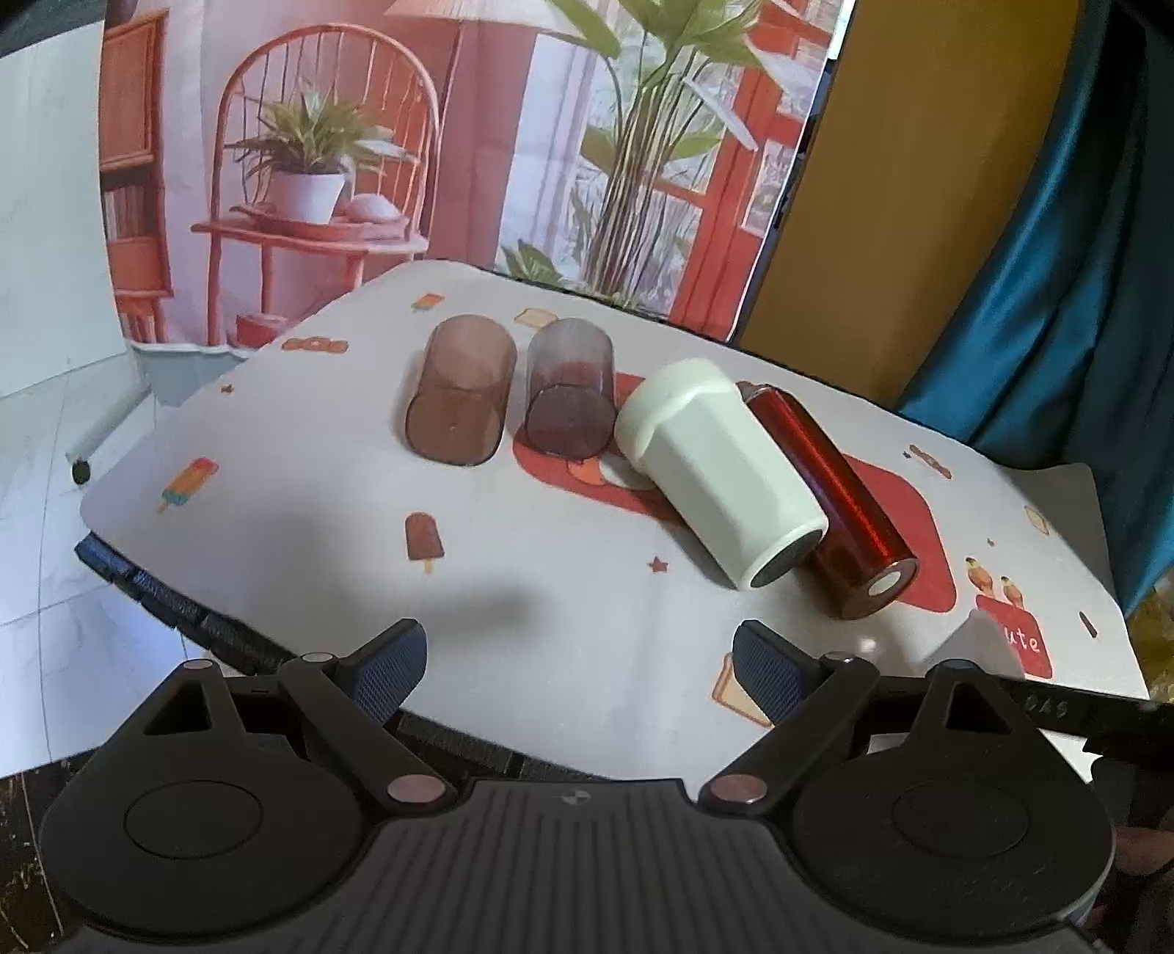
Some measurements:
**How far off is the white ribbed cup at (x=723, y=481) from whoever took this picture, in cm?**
30.8 centimeters

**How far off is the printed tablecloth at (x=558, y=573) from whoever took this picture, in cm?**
31.2 centimeters

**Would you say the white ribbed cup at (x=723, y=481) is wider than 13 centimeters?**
no

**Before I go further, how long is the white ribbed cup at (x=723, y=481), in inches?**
6.0 inches

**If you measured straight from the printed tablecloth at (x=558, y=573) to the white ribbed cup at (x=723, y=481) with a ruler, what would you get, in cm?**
10.8 centimeters

